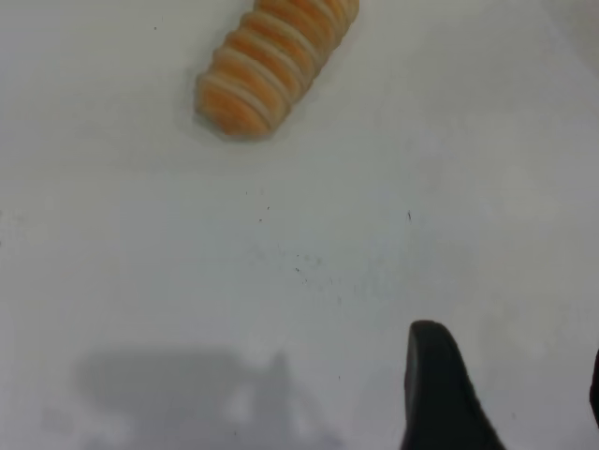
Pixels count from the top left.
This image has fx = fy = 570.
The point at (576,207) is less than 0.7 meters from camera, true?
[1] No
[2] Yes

2

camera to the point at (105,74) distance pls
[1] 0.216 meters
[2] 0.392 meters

2

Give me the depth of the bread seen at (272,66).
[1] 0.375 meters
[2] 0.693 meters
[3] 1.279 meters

1

